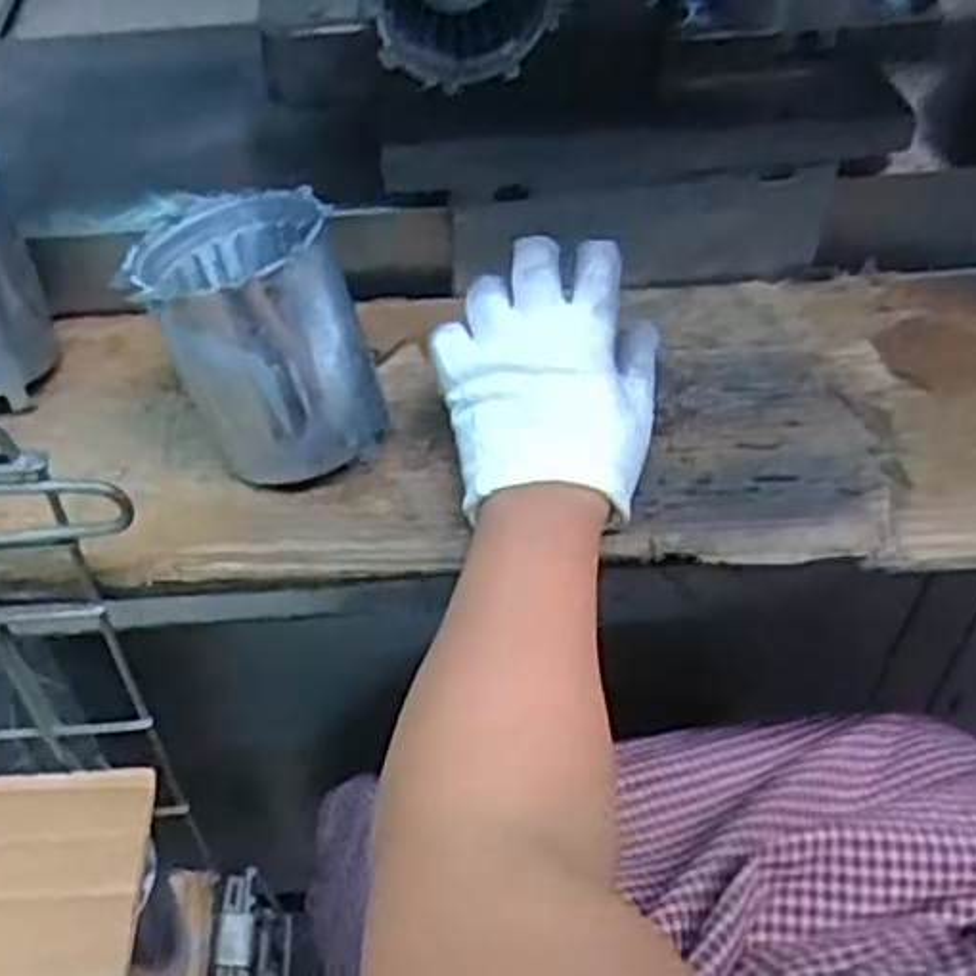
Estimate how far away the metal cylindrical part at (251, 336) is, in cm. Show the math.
Endpoints: (206, 197), (294, 485)
True size: about 14.8 cm
Size in pixels = sqrt((294 - 206)^2 + (485 - 197)^2) = 301 px
Focal length: about 1110 px
Distance from the camera = focal length * true size / size in pixels = 1110 * 14.8 / 301 = 54.6 cm
